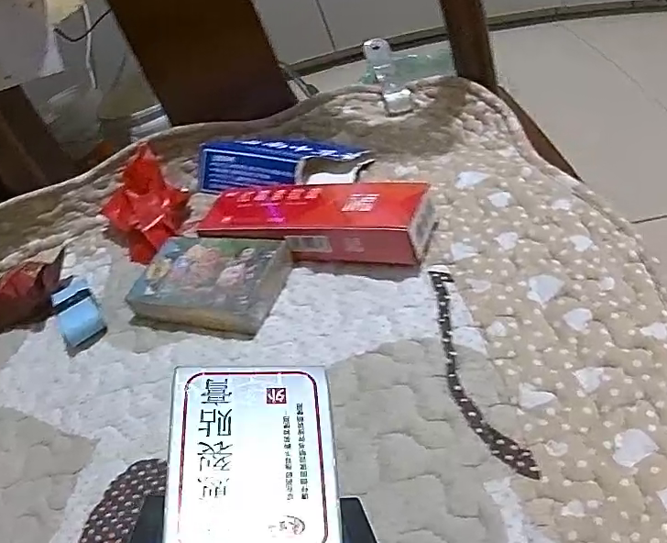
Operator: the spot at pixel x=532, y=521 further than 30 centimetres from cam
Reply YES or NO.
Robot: NO
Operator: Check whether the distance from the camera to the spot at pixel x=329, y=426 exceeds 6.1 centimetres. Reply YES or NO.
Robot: YES
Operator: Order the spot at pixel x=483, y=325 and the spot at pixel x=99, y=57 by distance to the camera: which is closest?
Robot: the spot at pixel x=483, y=325
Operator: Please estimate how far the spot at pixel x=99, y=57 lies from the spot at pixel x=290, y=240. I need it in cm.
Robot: about 142.0 centimetres
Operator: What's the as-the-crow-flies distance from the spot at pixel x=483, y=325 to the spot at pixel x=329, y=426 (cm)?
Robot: about 15.4 centimetres
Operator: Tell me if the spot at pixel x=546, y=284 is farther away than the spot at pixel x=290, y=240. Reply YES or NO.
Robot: NO
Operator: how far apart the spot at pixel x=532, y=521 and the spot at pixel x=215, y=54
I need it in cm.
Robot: about 34.4 centimetres
